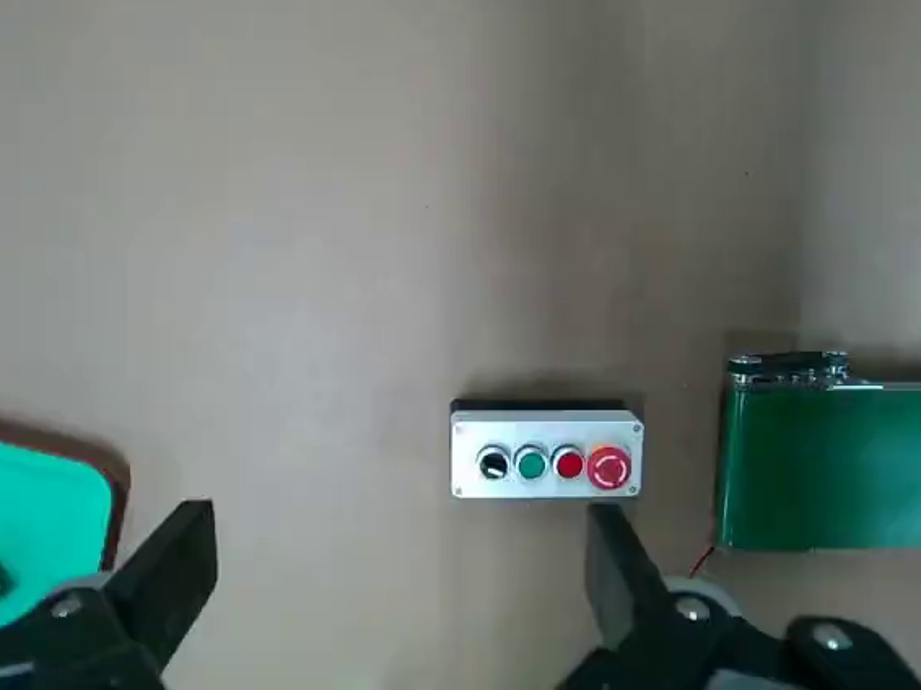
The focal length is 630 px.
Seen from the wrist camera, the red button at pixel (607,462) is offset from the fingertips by 5.8 in right.
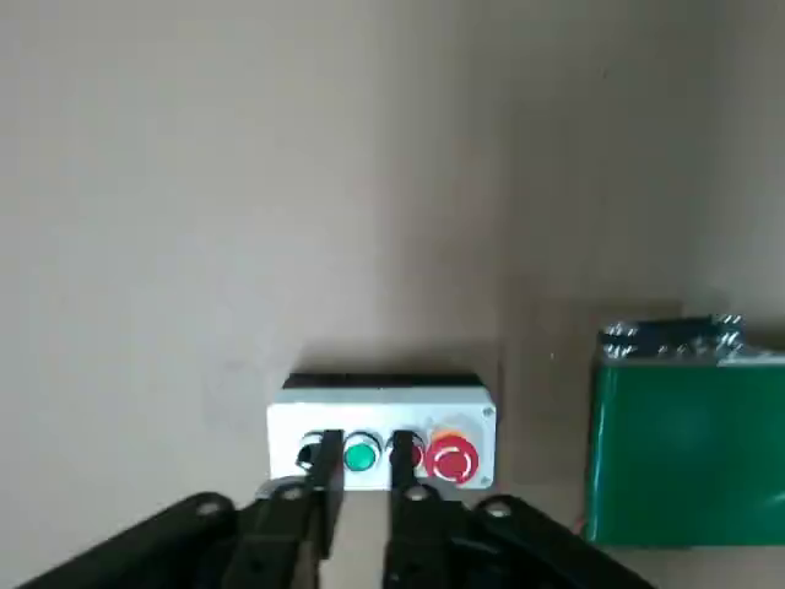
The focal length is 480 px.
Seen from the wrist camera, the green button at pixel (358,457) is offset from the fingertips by 0.8 in left.
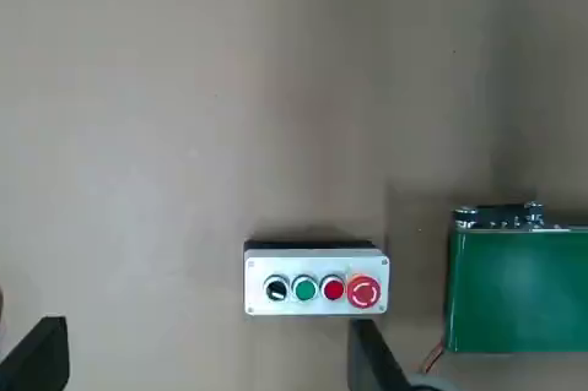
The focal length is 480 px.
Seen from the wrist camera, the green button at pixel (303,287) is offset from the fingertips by 3.1 in right.
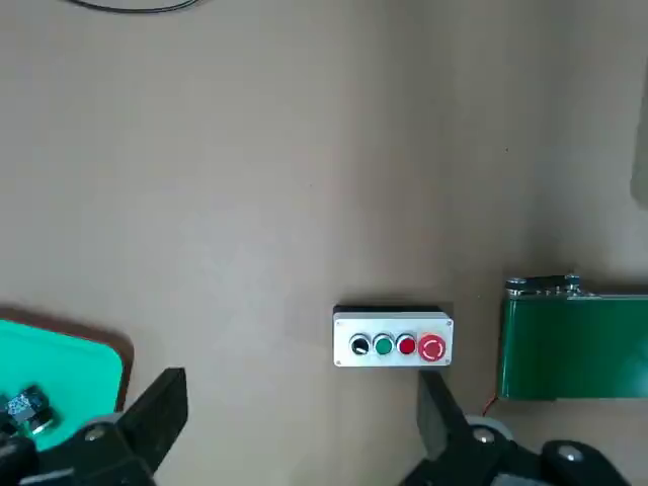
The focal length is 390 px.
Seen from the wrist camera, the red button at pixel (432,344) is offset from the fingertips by 5.9 in right.
